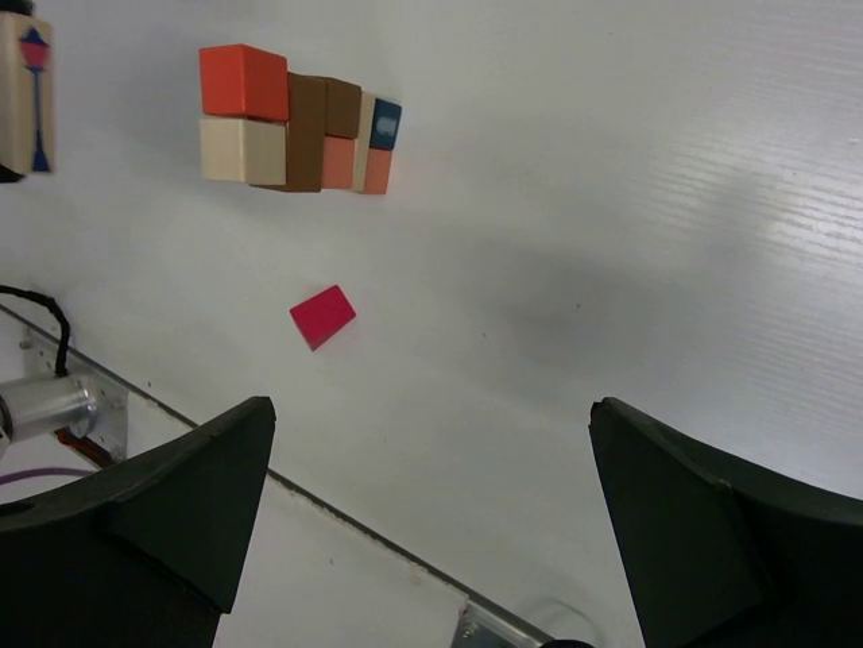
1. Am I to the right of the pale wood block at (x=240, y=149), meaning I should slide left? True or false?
True.
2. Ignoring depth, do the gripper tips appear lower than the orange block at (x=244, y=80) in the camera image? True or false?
True.
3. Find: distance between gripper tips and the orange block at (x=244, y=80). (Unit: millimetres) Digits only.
185
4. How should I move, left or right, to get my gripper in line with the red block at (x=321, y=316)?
left
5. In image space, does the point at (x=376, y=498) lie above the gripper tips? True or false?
False.
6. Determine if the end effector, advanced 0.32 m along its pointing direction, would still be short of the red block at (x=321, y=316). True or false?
False.
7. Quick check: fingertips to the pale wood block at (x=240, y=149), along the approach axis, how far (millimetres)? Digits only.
146
